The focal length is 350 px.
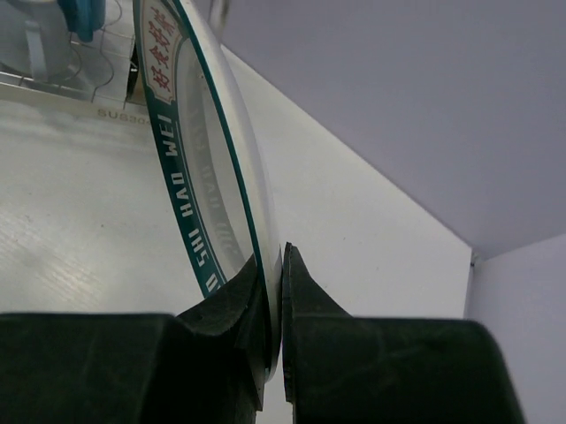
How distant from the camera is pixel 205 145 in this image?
0.679ft

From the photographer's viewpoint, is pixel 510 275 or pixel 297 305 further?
pixel 510 275

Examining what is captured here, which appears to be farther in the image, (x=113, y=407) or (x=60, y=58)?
(x=60, y=58)

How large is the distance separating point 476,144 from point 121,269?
0.59 meters

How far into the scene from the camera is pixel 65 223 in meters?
0.42

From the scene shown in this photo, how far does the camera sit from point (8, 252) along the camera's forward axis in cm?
38.1

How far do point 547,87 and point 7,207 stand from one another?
0.73 m

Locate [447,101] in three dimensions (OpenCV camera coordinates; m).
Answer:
(0.261, -0.181, 0.571)

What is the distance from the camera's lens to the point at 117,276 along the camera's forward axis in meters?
0.42

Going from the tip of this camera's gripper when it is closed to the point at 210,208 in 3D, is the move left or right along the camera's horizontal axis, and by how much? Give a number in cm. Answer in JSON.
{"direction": "left", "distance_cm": 4.7}

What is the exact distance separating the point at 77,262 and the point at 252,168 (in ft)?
1.29

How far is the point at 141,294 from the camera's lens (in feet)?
1.40

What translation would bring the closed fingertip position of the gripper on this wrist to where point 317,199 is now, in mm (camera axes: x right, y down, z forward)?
(53, -38, 469)

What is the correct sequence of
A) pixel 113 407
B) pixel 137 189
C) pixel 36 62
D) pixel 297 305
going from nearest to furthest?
pixel 113 407, pixel 297 305, pixel 36 62, pixel 137 189

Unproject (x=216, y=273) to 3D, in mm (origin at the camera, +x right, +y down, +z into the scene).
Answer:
(-49, 42, 229)

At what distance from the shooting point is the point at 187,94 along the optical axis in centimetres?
19.5

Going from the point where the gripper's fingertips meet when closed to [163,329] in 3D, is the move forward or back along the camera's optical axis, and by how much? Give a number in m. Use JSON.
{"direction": "back", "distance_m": 0.116}

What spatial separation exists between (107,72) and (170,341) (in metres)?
0.54

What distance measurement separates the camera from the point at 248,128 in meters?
0.11

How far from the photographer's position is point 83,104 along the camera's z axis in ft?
1.36

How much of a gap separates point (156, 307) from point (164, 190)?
16.4cm

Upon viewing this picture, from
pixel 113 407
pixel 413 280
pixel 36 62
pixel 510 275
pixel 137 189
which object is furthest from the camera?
pixel 510 275

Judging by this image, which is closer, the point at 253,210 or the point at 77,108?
the point at 253,210

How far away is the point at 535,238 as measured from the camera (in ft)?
2.24

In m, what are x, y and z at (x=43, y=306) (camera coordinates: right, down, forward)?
(-0.269, 0.106, 0.375)

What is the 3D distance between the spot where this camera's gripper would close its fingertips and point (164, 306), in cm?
33.6

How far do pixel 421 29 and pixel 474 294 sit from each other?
545mm
